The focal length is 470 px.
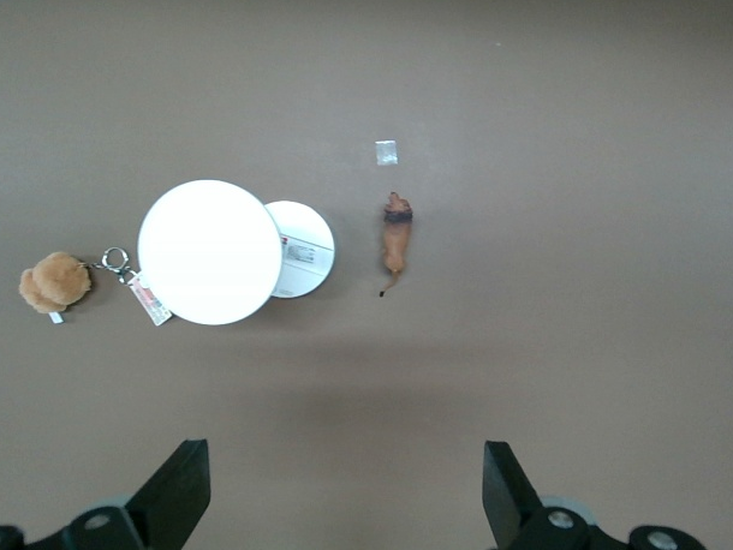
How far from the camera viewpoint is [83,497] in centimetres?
63.0

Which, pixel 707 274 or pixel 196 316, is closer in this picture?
pixel 196 316

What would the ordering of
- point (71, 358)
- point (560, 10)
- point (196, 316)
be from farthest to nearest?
point (71, 358) > point (560, 10) > point (196, 316)

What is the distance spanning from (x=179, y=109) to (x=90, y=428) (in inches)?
17.07

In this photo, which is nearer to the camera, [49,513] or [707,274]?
[707,274]

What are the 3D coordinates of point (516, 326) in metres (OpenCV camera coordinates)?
(0.196, 0.067, 0.604)

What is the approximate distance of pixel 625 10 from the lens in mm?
568

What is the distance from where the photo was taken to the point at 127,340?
612 mm

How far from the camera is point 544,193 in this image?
589 millimetres

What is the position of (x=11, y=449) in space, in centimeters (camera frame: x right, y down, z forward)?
(-47.3, 23.3, 62.6)

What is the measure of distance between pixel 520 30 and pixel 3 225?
2.297ft

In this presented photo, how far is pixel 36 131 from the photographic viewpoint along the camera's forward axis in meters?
0.592

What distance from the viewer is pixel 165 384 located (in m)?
0.616

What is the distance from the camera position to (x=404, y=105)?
0.583 meters

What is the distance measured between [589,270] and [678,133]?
0.206 m

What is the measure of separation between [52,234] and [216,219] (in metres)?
0.363

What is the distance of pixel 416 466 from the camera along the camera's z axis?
621mm

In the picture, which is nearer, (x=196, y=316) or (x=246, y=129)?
(x=196, y=316)

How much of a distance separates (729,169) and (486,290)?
0.349 metres

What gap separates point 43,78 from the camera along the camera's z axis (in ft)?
1.923

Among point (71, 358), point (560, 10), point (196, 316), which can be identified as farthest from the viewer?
point (71, 358)

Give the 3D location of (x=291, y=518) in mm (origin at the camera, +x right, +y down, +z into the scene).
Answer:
(-102, 330, 629)

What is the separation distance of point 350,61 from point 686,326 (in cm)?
55.5
